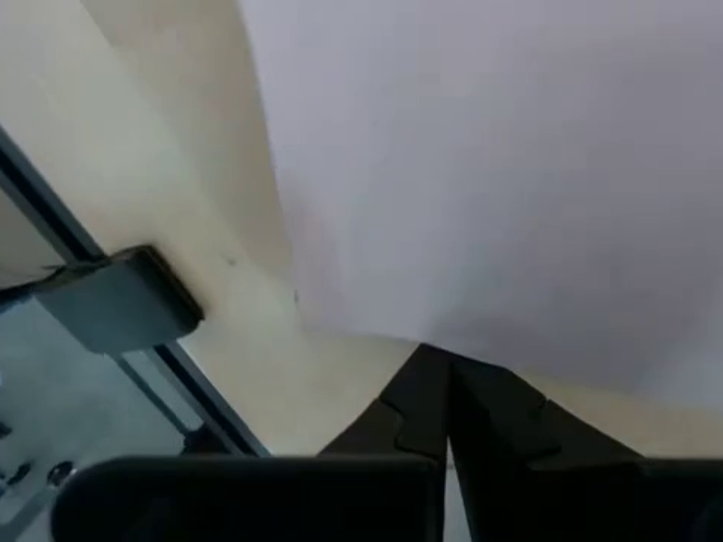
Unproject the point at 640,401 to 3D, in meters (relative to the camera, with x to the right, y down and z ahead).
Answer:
(0.054, 0.025, 0.090)

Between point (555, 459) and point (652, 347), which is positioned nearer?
point (555, 459)

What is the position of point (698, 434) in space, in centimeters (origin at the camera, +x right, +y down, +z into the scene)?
(6.5, 3.2, 8.9)

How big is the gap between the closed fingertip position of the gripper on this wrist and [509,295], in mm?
26

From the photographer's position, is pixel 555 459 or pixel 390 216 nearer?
pixel 555 459

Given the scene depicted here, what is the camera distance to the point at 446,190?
0.084 m

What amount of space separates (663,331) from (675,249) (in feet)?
0.054

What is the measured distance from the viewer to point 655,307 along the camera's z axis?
8.0cm

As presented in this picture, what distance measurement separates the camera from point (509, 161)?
7.8 cm

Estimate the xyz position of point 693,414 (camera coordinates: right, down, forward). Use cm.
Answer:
(6.3, 2.7, 8.7)

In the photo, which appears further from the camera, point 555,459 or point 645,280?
point 645,280

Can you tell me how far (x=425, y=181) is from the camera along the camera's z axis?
0.276ft

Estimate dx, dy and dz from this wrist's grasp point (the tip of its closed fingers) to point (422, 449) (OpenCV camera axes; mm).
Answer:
(-11, 3, -50)

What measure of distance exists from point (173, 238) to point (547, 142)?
3.15 inches

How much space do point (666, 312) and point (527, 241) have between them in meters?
0.027

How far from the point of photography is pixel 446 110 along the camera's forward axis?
77mm

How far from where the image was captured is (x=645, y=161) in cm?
7.0

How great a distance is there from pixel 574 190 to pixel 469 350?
0.125 feet

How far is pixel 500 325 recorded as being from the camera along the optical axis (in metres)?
0.092

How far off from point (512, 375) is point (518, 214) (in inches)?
1.07

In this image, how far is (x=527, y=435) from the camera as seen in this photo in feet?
0.198

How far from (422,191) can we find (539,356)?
40mm

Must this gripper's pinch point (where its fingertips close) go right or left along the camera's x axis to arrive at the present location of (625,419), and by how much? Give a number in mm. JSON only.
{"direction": "right", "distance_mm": 35}

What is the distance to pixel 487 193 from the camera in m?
0.082
